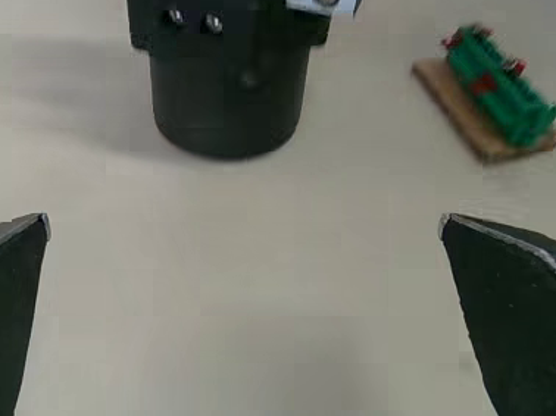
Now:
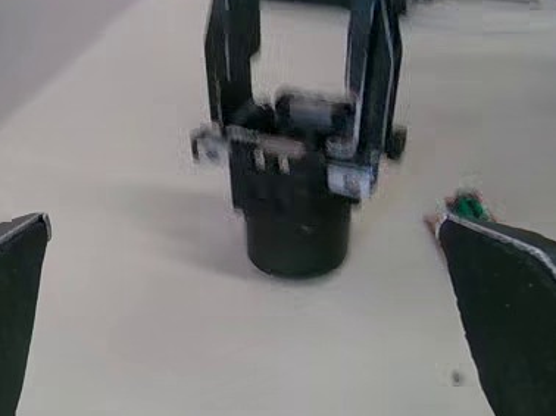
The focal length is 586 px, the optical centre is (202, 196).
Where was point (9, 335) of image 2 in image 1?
on the gripper
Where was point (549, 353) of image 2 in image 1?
on the gripper
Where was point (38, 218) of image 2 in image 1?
on the gripper
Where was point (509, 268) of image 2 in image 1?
on the gripper
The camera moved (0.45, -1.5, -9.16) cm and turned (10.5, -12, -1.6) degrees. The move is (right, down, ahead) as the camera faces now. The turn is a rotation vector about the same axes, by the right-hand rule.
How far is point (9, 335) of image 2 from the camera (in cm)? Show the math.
In image 1: it moves with the camera, so can't triangulate
Depth ≈ 8.2 cm
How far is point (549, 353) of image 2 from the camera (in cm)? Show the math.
In image 1: it moves with the camera, so can't triangulate
Depth ≈ 7.2 cm
